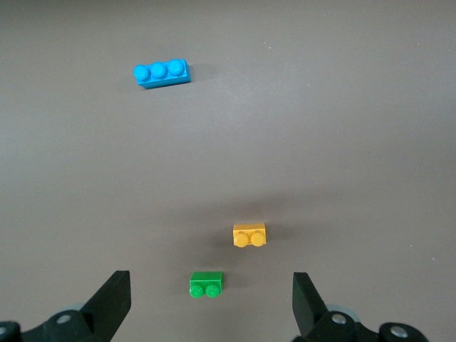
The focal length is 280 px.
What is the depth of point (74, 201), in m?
0.578
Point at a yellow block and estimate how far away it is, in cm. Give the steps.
Position in the image: (249, 235)
Endpoints: (233, 236), (266, 234)
Size in the image = sqrt((266 - 233)^2 + (236 - 234)^2) = 33 px
Actual size: about 6.3 cm
Distance = focal length * actual size / size in the image = 280 * 6.3 / 33 = 53.5 cm
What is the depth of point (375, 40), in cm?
50.8
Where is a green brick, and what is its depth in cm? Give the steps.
Position in the image: (206, 285)
Endpoints: (189, 285), (222, 285)
Size in the image = 222 - 189 = 33 px
Actual size: about 6.5 cm
Distance = focal length * actual size / size in the image = 280 * 6.5 / 33 = 55.2 cm
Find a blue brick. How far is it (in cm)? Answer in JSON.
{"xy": [162, 73], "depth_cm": 48.7}
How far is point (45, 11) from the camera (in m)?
0.525
